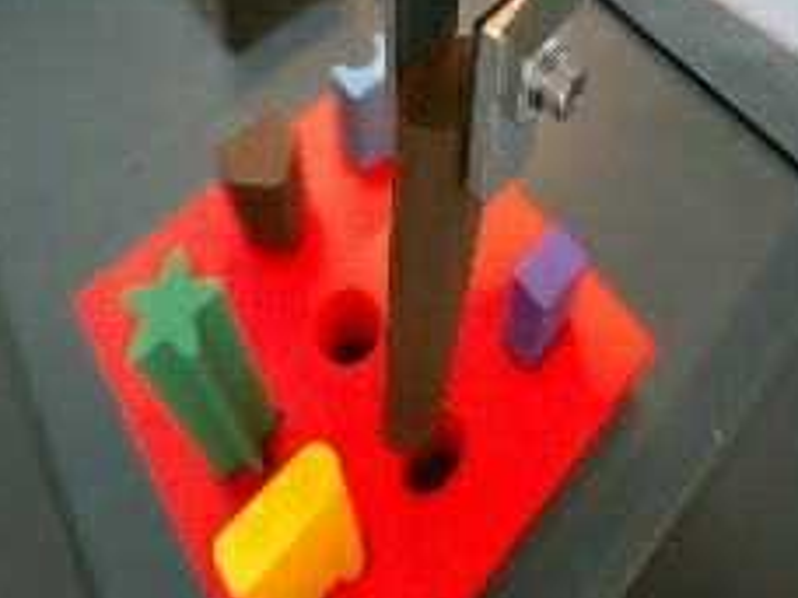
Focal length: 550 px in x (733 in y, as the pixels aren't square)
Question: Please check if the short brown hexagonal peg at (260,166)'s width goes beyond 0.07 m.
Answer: no

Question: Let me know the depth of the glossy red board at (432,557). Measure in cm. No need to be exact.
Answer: around 25 cm

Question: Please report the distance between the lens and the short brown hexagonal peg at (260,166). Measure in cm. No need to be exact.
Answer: around 28 cm

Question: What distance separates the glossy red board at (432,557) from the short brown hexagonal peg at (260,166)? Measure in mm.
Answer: around 166 mm

